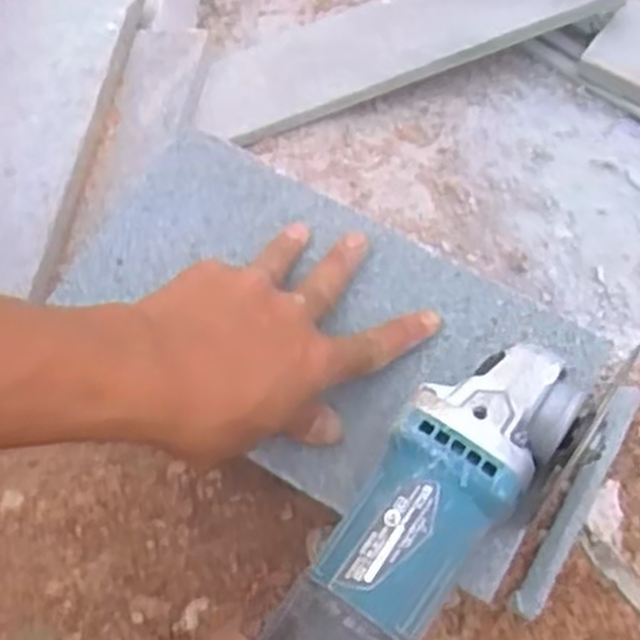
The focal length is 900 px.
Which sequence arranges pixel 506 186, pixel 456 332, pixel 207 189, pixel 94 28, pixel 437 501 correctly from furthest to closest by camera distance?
pixel 94 28
pixel 506 186
pixel 207 189
pixel 456 332
pixel 437 501

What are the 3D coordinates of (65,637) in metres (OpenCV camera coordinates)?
(-0.133, 0.167, 0.502)

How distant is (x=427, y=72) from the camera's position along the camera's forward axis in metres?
0.613

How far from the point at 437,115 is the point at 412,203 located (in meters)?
0.079

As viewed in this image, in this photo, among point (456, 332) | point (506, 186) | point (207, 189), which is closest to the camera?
point (456, 332)

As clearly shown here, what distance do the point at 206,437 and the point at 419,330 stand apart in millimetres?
141

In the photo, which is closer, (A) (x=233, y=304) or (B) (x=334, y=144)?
(A) (x=233, y=304)

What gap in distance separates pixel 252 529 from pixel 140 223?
0.186 meters

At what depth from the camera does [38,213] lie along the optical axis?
0.626 meters

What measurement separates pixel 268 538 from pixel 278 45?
0.350 metres

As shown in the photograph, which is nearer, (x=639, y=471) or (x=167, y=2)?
(x=639, y=471)

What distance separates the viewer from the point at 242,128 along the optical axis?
0.637 meters

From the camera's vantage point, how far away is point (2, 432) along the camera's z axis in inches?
12.80

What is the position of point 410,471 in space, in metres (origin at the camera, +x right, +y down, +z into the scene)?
(0.040, 0.066, 0.399)

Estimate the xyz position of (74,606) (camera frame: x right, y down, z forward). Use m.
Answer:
(-0.131, 0.153, 0.510)

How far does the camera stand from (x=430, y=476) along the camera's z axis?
396 millimetres

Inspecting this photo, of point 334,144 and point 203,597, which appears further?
point 334,144

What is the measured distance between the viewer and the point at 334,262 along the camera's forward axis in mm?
495

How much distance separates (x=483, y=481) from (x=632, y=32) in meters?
0.375

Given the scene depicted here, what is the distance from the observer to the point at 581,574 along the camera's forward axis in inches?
19.35

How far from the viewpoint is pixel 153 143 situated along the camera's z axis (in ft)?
2.102

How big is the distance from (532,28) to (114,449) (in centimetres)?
38.7

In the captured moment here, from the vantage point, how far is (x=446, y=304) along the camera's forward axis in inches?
19.31
